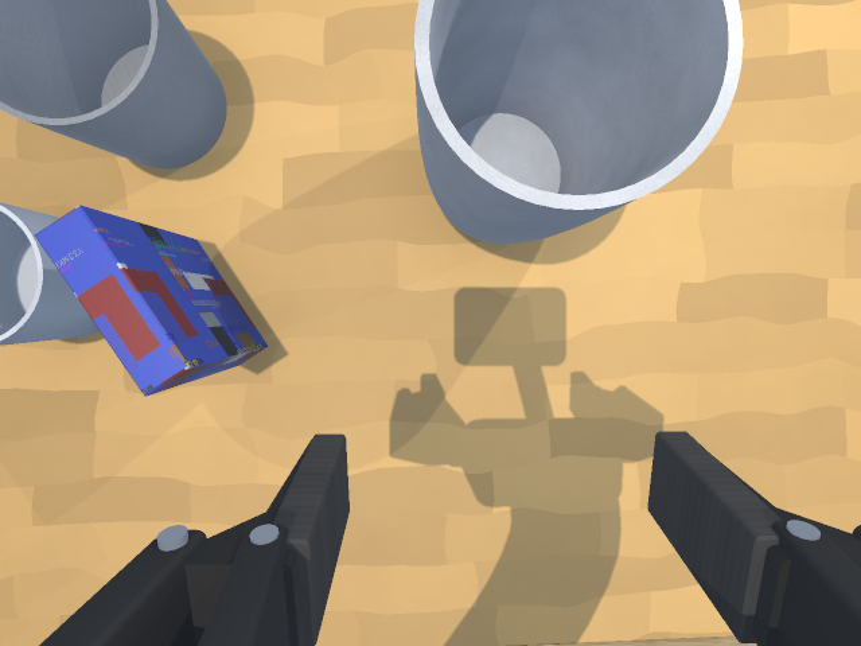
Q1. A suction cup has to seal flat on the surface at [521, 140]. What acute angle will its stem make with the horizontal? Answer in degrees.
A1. 90

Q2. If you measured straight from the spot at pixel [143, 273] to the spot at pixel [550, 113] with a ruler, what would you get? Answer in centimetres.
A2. 21.8

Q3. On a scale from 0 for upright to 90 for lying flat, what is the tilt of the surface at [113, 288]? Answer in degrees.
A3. 90

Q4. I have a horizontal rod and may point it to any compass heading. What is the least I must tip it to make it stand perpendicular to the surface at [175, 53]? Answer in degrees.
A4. 4

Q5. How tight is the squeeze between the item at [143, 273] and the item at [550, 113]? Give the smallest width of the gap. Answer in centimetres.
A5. 12.1

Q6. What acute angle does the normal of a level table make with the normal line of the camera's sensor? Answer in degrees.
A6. 2

